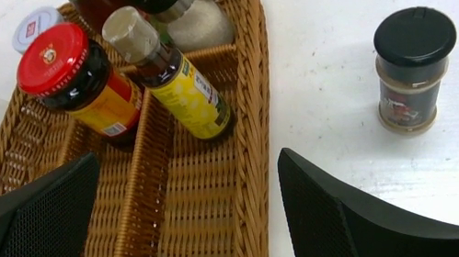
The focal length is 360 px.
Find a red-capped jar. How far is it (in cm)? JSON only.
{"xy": [65, 69], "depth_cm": 26.4}
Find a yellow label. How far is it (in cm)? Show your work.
Position in the image: (189, 94)
Opposite edges: (177, 118), (211, 86)
Size in the image = √((211 - 177)² + (118 - 86)²) = 47 px
True size ≈ 3.8 cm
Depth = focal length · true size / size in the image = 360 · 3.8 / 47 = 29.1 cm
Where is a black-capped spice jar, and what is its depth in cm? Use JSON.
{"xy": [415, 39], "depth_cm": 20.3}
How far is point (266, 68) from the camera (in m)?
0.35
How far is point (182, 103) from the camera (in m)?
0.28
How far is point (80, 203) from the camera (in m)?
0.13
